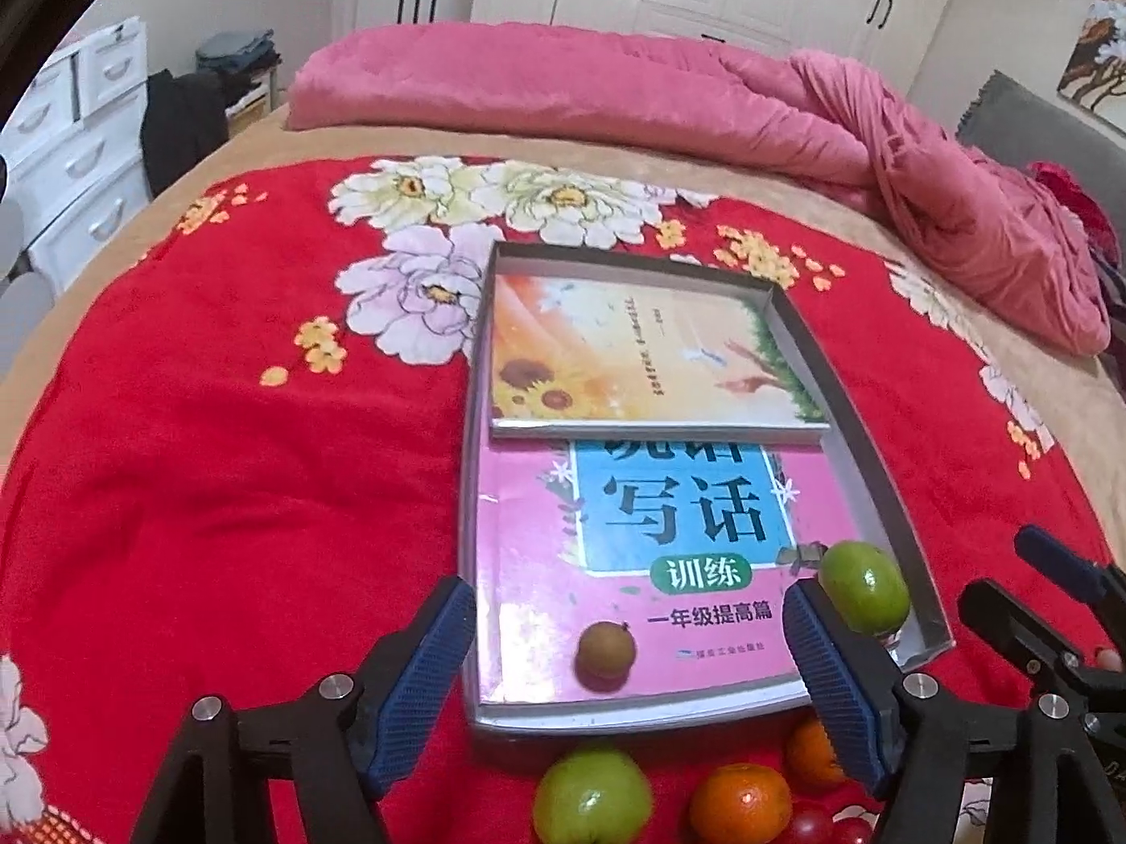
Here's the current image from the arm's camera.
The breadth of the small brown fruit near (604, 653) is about 23 mm.
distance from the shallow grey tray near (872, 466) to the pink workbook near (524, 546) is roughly 204 mm
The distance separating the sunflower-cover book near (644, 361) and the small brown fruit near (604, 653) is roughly 182 mm.
